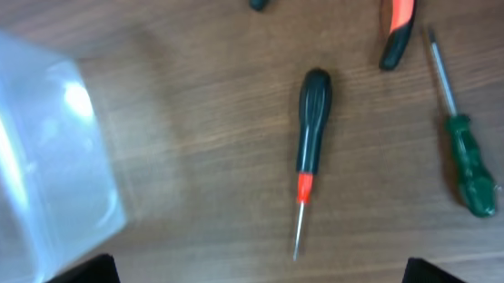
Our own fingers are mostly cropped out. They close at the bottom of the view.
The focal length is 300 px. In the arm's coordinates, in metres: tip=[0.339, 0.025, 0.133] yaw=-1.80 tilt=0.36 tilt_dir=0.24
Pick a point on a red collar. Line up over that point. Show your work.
Red collar: pixel (304, 188)
Spot straight below the gripper: (290, 186)
Error right in the picture ≈ 0.011 m
Error up in the picture ≈ 0.001 m
Picture right, in the arm's axes = (cos(yaw), sin(yaw)) = (cos(-1.80), sin(-1.80)) = (-0.227, -0.974)
Picture up, in the arm's axes = (-sin(yaw), cos(yaw)) = (0.974, -0.227)
Move = error right × picture right + error up × picture up = 0.011 × (-0.227, -0.974) + 0.001 × (0.974, -0.227) = (-0.002, -0.011) m
New position = tip + move = (0.339, 0.025) + (-0.002, -0.011) = (0.337, 0.014) m
Distance to move = √((-0.002)² + (-0.011)²) = 0.011 m
Lined up before the move (within 0.02 m)? 0.011 < 0.02, so yes
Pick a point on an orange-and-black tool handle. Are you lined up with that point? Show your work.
Orange-and-black tool handle: pixel (394, 26)
Spot straight below the gripper: (290, 186)
Error right in the picture ≈ 0.069 m
Error up in the picture ≈ 0.115 m
Picture right, in the arm's axes = (cos(yaw), sin(yaw)) = (cos(-1.80), sin(-1.80)) = (-0.227, -0.974)
Picture up, in the arm's axes = (-sin(yaw), cos(yaw)) = (0.974, -0.227)
Move = error right × picture right + error up × picture up = 0.069 × (-0.227, -0.974) + 0.115 × (0.974, -0.227) = (0.096, -0.093) m
New position = tip + move = (0.339, 0.025) + (0.096, -0.093) = (0.435, -0.068) m
Distance to move = √(0.096² + (-0.093)²) = 0.134 m
Lined up (within 0.02 m)? 0.134 ≥ 0.02, so no
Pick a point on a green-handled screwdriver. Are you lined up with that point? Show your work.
Green-handled screwdriver: pixel (467, 172)
Spot straight below the gripper: (290, 186)
Error right in the picture ≈ 0.122 m
Error up in the picture ≈ 0.016 m
Picture right, in the arm's axes = (cos(yaw), sin(yaw)) = (cos(-1.80), sin(-1.80)) = (-0.227, -0.974)
Picture up, in the arm's axes = (-sin(yaw), cos(yaw)) = (0.974, -0.227)
Move = error right × picture right + error up × picture up = 0.122 × (-0.227, -0.974) + 0.016 × (0.974, -0.227) = (-0.012, -0.122) m
New position = tip + move = (0.339, 0.025) + (-0.012, -0.122) = (0.327, -0.097) m
Distance to move = √((-0.012)² + (-0.122)²) = 0.123 m
Lined up (within 0.02 m)? 0.123 ≥ 0.02, so no
